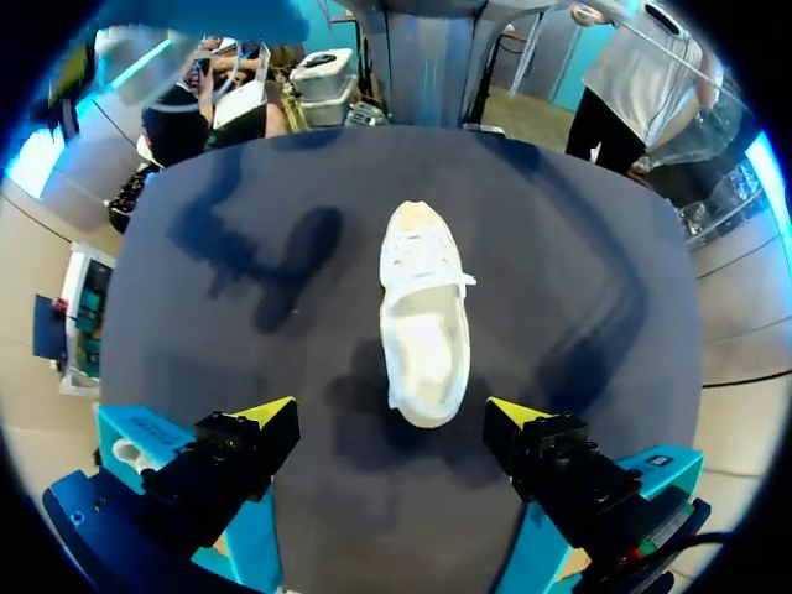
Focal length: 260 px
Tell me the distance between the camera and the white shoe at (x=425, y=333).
Approx. 0.260 meters

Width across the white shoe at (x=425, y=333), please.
Approx. 0.084 meters

